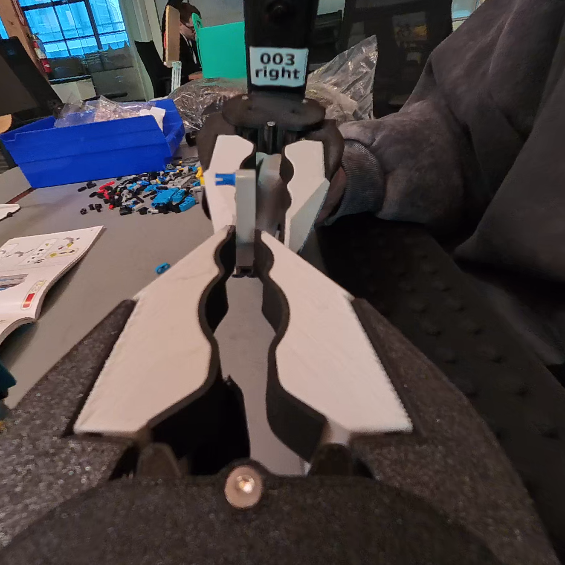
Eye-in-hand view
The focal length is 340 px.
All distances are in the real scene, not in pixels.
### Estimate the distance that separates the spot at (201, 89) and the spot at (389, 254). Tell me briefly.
0.750 m

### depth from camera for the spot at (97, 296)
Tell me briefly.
Looks like 0.311 m.

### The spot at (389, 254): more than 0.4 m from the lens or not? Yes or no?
no

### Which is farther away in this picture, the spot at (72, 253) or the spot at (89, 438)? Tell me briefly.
The spot at (72, 253), I'd say.

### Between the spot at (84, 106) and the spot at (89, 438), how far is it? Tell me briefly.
Somewhere around 0.793 m.

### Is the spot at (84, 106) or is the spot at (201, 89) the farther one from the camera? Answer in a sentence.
The more distant is the spot at (201, 89).

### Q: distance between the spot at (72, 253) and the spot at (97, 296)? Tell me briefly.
Around 0.107 m, point to point.

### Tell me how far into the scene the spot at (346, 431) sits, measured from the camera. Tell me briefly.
Depth: 0.066 m.

